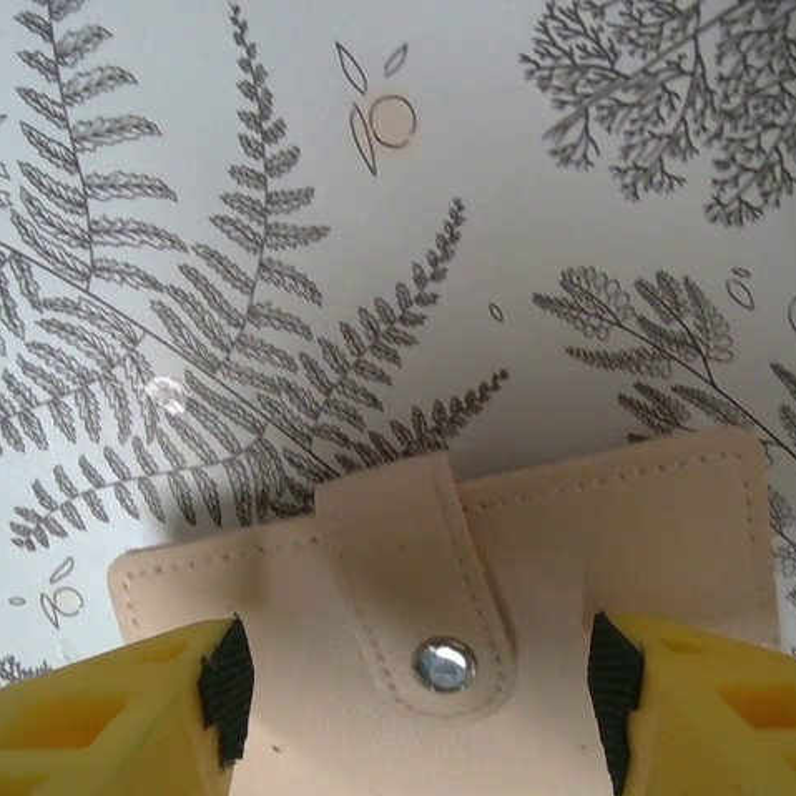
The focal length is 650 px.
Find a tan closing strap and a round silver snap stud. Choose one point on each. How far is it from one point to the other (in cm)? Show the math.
Tan closing strap: at (396, 535), depth ≈ 9.8 cm
Round silver snap stud: at (444, 663), depth ≈ 10.2 cm
Difference across the image ≈ 2.2 cm
Depth difference = 10.2 - 9.8 = 0.4 cm
Distance = √(difference across the image² + depth difference²) = √(2.2² + 0.4²) = 2.2 cm
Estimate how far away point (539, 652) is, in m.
0.105
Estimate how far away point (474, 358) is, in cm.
10.8
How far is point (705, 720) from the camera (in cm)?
6.2
